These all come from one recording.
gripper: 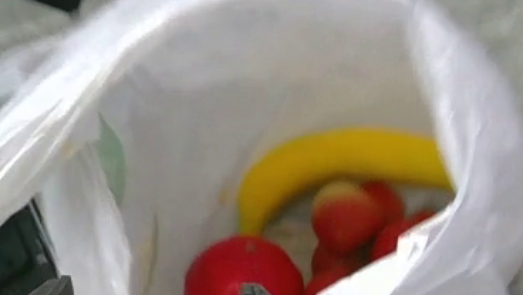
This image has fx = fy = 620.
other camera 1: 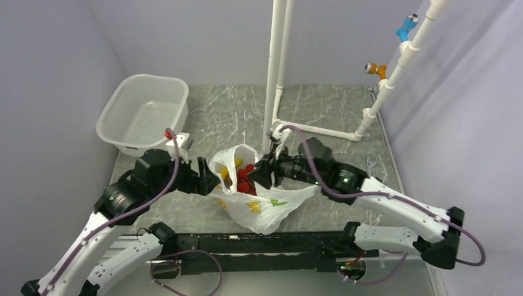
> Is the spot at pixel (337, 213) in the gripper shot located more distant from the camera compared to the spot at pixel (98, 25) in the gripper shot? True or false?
true
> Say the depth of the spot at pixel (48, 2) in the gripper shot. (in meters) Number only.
0.263
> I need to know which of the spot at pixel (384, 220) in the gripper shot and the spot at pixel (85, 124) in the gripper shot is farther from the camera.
spot at pixel (384, 220) in the gripper shot
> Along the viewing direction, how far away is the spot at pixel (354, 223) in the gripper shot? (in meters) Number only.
0.349
